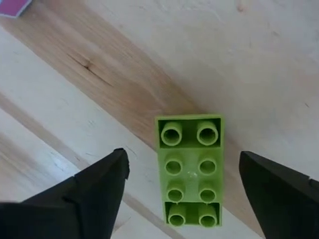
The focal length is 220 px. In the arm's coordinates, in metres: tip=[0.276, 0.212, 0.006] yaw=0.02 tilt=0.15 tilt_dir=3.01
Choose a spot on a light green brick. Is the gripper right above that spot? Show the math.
Light green brick: at (189, 170)
Spot straight below the gripper: (184, 158)
Gap right in the picture ≈ 0.003 m
Gap up in the picture ≈ -0.005 m
Picture right, in the arm's axes = (cos(yaw), sin(yaw)) = (cos(0.02), sin(0.02)) = (1.000, 0.020)
Picture up, in the arm's axes = (-sin(yaw), cos(yaw)) = (-0.020, 1.000)
Move = gap right × picture right + gap up × picture up = 0.003 × (1.000, 0.020) + (-0.005) × (-0.020, 1.000) = (0.003, -0.005) m
Goal = tip + move = (0.276, 0.212) + (0.003, -0.005) = (0.279, 0.207) m
Distance to move = √(0.003² + (-0.005)²) = 0.006 m
Lined up (within 0.02 m)? 0.006 < 0.02, so yes
